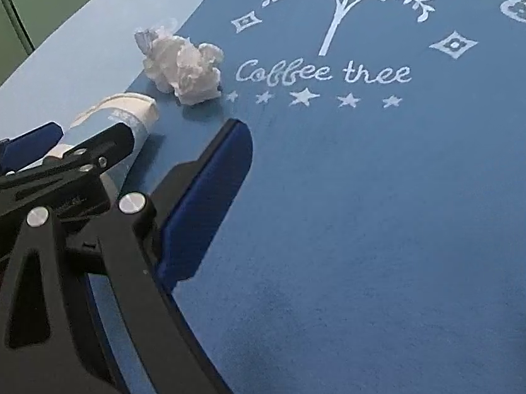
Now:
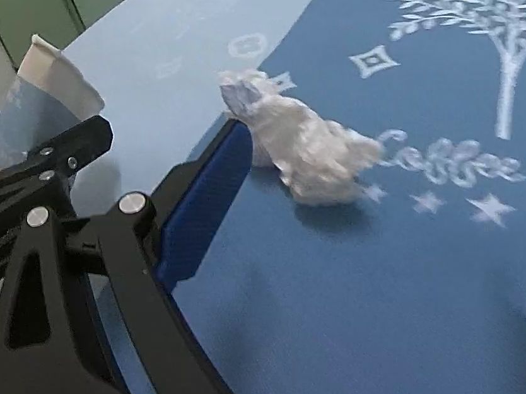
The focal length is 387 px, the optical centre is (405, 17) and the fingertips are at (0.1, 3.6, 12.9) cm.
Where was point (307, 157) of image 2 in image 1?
[180, 64]
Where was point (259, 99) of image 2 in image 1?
[156, 38]
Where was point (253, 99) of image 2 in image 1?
[153, 38]
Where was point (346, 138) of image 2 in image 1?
[201, 47]
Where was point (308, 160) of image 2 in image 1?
[181, 66]
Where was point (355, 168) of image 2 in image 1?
[206, 66]
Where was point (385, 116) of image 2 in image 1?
[247, 53]
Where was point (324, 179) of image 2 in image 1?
[190, 77]
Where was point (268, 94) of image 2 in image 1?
[162, 34]
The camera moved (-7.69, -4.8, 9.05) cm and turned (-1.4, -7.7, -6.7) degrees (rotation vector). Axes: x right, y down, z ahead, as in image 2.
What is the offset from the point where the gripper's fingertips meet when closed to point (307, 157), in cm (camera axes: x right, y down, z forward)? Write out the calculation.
In image 1: (180, 64)
Lens distortion: large, but it has little effect on this depth
Without the rotation = (180, 64) rotated by (1.4, 7.7, 6.7) degrees = (242, 30)
Shift in y = 30 - 157 = -127 px
Pixels from centre = 30 - 17 = 13 px
Depth = (focal length × move down - pixels from centre × move ahead) / shift = (387 × (-4.8) - 13 × 9.05) / (-127) = (-1857.6 - 117.65) / (-127) = -1975.25 / (-127) = 15.6 cm
Right of the camera ≈ -4.2 cm
Down from the camera ≈ 6.0 cm
From the fingertips = (right, down, depth) - fingertips = (-4.2, 6.0, 15.6) - (0.1, 3.6, 12.9) = (-4.3, 2.4, 2.7) cm
Would the fingertips close on that exact spot? no
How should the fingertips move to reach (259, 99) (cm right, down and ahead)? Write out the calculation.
In image 1: (156, 38)
Lens distortion: too large to triangulate
Depth ≈ 16.7 cm
Right of the camera ≈ -6.7 cm
Down from the camera ≈ 3.8 cm
From the fingertips = (right, down, depth) - fingertips = (-6.7, 3.8, 16.7) - (0.1, 3.6, 12.9) = (-6.8, 0.2, 3.8) cm
Would the fingertips close on that exact spot? no
